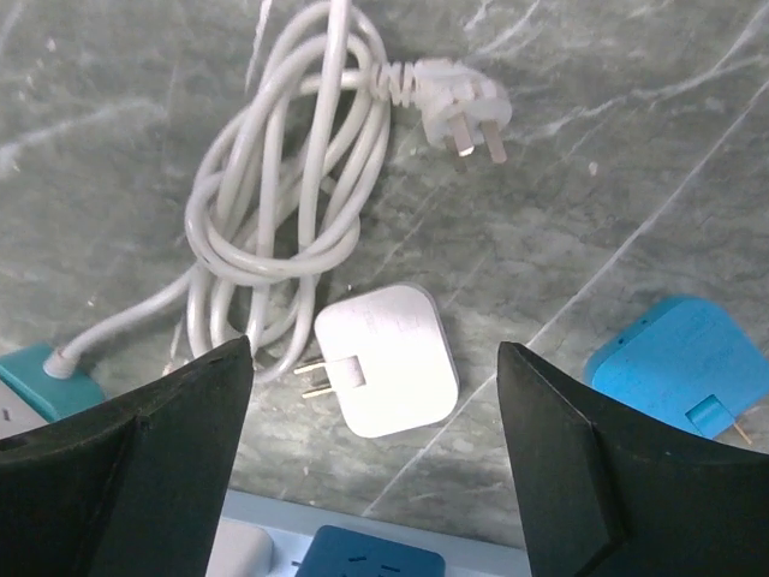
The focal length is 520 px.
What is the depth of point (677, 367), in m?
0.219
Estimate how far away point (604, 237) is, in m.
0.231
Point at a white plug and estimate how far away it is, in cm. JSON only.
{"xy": [391, 372], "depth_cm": 23.9}
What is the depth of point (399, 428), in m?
0.243
